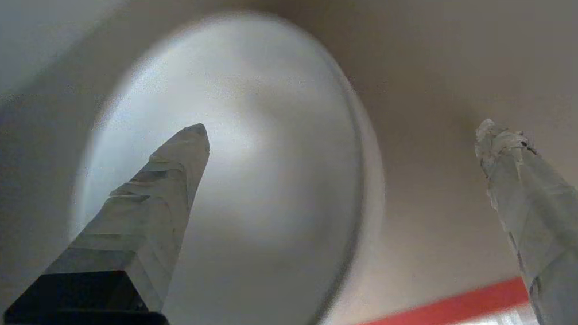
Estimate the distance between the camera and the point at <454, 195>.
About 14.8 centimetres

please estimate depth for the point at <441, 261>
About 14.6 centimetres

Can you tell how far the point at <155, 197> is from the camera?
About 9.6 centimetres

How far off is the point at <350, 313> from whoever took this picture?
About 16.2 centimetres

Can you tell how far the point at <400, 83> is from the camera?
About 17.0 centimetres

